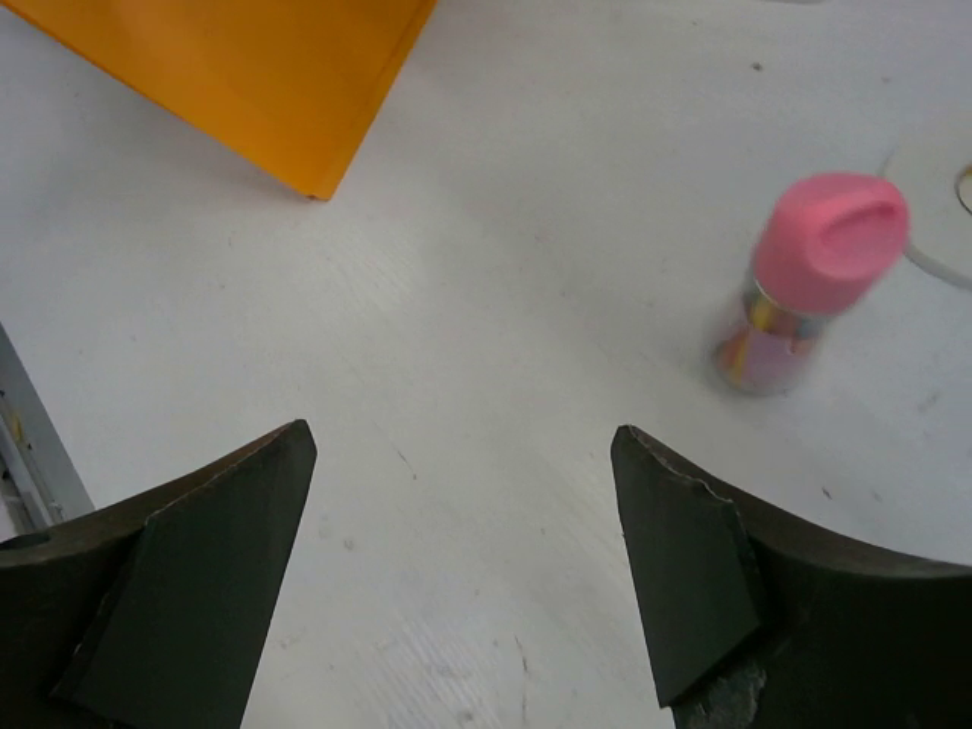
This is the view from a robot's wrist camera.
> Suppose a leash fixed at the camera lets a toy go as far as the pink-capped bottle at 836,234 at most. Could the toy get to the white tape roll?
no
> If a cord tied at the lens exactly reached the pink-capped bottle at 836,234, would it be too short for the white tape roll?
yes
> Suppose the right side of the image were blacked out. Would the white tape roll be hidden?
yes
